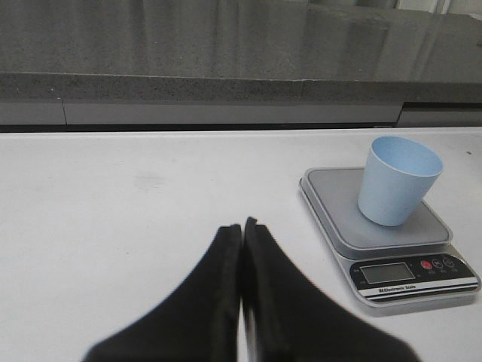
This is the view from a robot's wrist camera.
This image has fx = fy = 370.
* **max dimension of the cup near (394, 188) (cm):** 10.3
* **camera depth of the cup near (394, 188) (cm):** 38.8
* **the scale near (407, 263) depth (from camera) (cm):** 40.6
